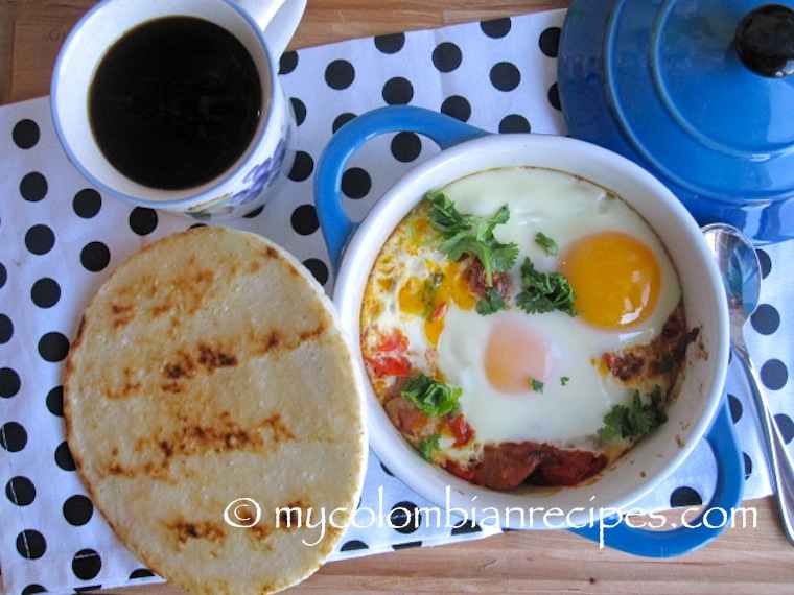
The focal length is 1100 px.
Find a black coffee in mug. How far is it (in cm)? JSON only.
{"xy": [174, 103], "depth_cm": 37.8}
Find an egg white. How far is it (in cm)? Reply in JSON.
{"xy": [560, 330], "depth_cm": 39.8}
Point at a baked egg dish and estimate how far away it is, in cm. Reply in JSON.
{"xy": [523, 327], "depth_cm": 39.7}
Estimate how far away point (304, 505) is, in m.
0.38
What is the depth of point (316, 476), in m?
0.37
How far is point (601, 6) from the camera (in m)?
0.41
